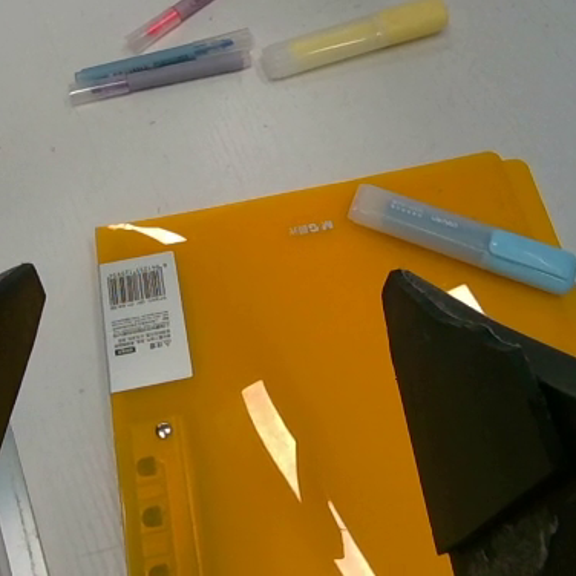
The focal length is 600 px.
Which direction, right or left, gets the blue pen at (157,60) over to the yellow marker at (356,37)?

Right

Along the horizontal axis of the image, is the light blue marker at (461,236) left or right of the blue pen at (157,60)?

Right

Would you say the light blue marker at (461,236) is narrower than 1 cm?

No

The light blue marker at (461,236) doesn't move. Which direction in the frame, up or down, does the yellow marker at (356,37) have to travel to reach it?

Down

To land on the light blue marker at (461,236), should the blue pen at (157,60) move up or down on screen?

Down

